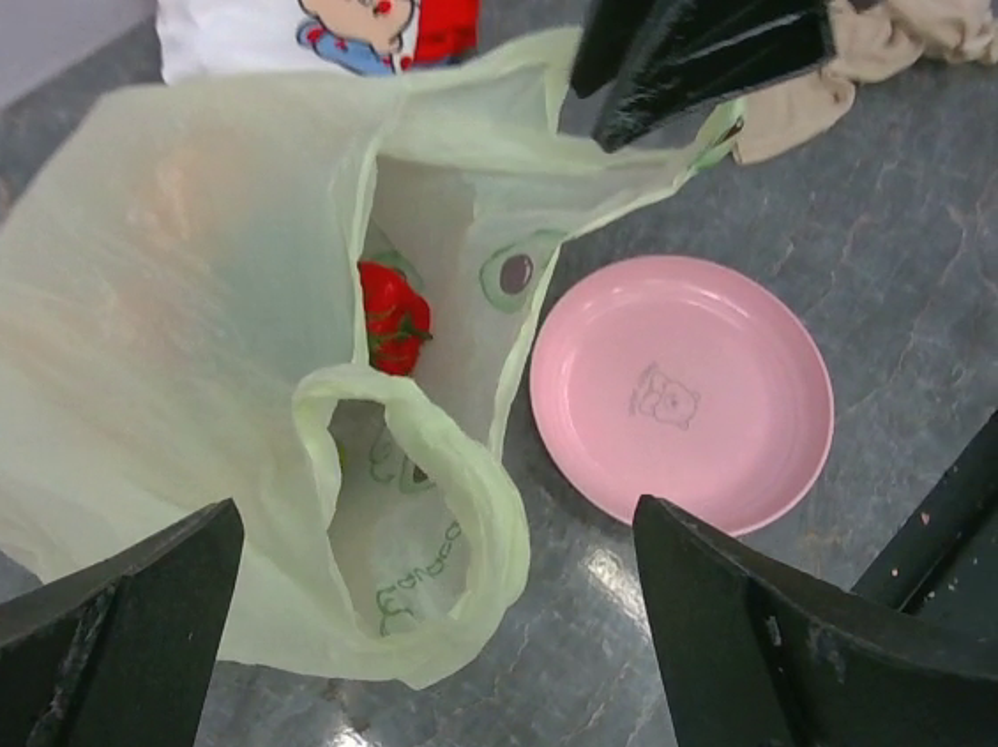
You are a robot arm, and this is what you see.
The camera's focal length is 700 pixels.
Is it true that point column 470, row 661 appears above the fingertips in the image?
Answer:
no
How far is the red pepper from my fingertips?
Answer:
~0.304 m
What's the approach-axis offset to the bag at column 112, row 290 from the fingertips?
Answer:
~0.204 m
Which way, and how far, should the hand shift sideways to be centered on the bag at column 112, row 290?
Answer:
0.171 m left
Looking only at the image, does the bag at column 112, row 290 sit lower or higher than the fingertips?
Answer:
higher
